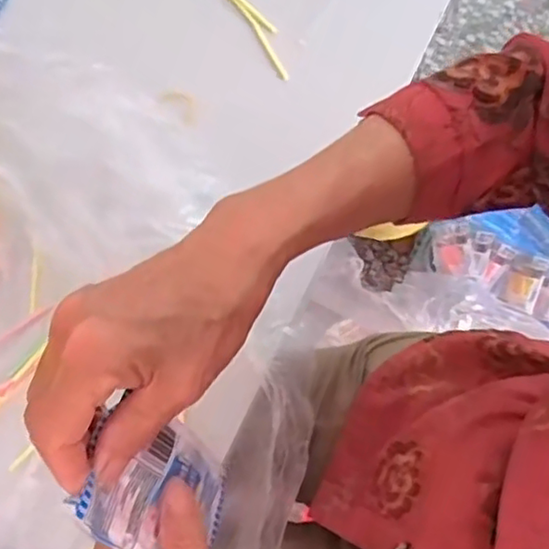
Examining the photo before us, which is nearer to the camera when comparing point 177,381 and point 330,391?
point 177,381

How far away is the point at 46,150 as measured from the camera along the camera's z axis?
486 mm

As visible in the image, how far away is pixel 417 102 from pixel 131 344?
0.188 meters

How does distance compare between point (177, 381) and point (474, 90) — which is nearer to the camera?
point (177, 381)

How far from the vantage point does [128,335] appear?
24.3 cm

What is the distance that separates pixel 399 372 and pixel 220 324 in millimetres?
316

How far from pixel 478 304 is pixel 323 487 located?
57.1 centimetres

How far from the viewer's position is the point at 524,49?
0.336 m

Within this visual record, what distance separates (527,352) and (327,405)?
0.181 metres

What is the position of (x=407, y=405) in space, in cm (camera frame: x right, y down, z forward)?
(11.0, 10.9, 53.3)

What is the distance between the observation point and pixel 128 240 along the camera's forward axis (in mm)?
483

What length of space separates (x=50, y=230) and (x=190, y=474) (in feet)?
0.848

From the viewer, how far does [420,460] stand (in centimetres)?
45.3

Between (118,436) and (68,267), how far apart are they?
24.9 centimetres

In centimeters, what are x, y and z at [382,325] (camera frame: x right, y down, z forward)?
(17.4, 8.3, 104.0)

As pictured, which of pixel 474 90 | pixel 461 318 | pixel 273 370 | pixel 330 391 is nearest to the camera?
pixel 474 90

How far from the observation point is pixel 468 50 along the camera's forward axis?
156.9cm

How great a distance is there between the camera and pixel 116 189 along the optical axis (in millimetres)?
500

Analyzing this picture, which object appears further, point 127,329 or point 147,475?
point 147,475

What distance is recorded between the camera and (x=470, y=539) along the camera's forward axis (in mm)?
364

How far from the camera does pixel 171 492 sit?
0.294 meters

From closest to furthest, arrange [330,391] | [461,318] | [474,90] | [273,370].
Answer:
[474,90]
[273,370]
[330,391]
[461,318]

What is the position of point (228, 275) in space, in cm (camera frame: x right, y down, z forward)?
(-1.9, 0.1, 26.2)
